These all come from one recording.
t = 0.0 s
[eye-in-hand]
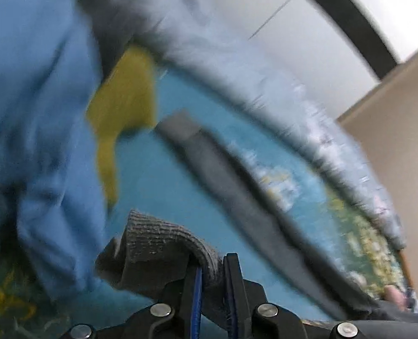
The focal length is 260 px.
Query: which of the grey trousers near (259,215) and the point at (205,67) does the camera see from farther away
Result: the point at (205,67)
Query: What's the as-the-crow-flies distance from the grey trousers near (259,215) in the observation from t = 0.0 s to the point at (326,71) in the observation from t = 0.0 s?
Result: 178.9cm
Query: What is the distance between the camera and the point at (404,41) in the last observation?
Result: 145.9cm
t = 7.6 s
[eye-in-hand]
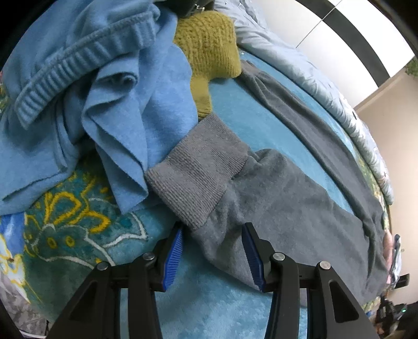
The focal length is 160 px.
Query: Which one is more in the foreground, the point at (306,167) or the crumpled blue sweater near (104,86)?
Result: the crumpled blue sweater near (104,86)
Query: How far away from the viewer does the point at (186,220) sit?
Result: 10.3cm
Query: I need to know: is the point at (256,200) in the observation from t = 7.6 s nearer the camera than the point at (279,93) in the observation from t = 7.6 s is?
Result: yes
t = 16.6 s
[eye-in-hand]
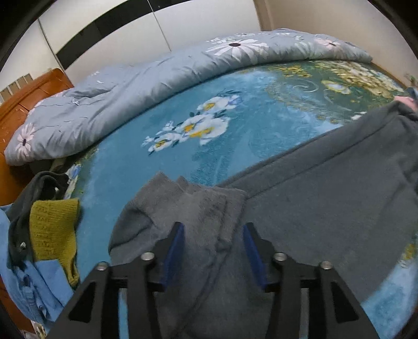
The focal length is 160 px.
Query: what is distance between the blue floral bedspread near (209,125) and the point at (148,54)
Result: 147.8cm
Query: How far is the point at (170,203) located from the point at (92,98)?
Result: 75.2cm
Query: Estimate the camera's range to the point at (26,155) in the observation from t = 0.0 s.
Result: 12.7cm
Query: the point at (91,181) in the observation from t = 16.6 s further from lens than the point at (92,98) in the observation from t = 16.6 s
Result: no
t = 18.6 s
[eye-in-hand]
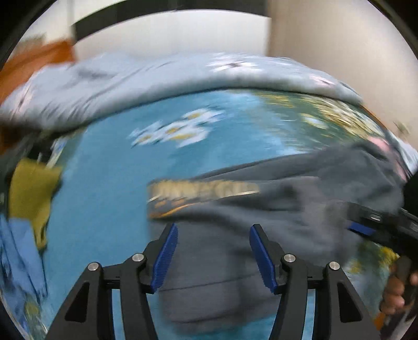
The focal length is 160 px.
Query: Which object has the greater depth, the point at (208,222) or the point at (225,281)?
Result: the point at (208,222)
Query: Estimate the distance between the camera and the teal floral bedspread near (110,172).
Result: 27.2cm
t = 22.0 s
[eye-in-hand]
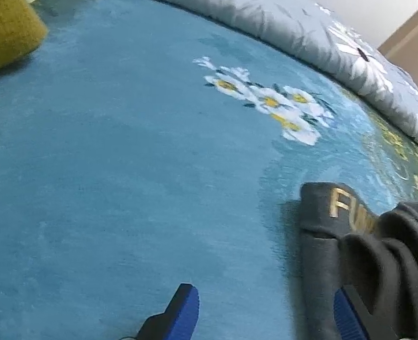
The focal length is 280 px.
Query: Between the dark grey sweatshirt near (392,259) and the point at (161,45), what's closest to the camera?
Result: the dark grey sweatshirt near (392,259)
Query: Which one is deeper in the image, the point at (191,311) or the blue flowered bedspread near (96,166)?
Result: the blue flowered bedspread near (96,166)
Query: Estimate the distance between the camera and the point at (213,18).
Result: 46.0cm
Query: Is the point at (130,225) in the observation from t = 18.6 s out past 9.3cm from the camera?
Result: yes
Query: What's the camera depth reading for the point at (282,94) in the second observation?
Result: 28.1cm
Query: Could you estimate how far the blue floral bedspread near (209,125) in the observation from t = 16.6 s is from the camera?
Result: 28.7cm
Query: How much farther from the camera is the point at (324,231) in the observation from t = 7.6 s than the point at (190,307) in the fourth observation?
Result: 4.9cm
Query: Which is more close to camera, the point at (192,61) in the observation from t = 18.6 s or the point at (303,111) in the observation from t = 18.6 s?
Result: the point at (303,111) in the observation from t = 18.6 s
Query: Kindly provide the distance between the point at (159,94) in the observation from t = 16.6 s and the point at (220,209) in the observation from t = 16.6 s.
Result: 40.6cm
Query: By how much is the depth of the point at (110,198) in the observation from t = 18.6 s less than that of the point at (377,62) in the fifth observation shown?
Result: 36.0cm
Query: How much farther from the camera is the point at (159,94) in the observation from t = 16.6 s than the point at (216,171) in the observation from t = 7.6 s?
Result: 27.1cm
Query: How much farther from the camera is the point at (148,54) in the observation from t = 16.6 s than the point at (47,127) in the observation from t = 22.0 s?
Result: 87.4cm
